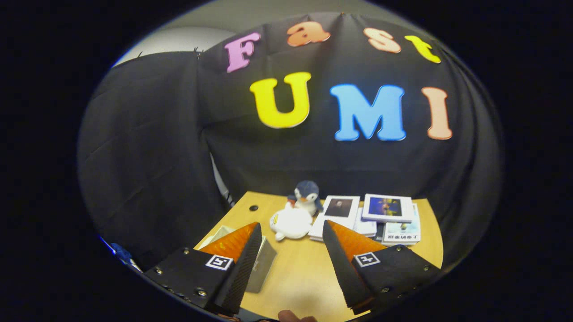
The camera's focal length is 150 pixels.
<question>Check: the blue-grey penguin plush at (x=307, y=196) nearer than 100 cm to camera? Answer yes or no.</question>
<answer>Yes</answer>
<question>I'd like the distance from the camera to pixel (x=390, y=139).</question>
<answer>57.5 cm</answer>
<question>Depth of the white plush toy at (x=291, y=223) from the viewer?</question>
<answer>53.5 cm</answer>
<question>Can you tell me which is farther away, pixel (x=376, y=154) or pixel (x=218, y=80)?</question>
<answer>Pixel (x=218, y=80)</answer>
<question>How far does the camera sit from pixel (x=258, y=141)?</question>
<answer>84.6 cm</answer>
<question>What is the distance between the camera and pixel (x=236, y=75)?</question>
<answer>70.8 cm</answer>
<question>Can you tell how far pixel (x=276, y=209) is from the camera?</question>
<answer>77.4 cm</answer>
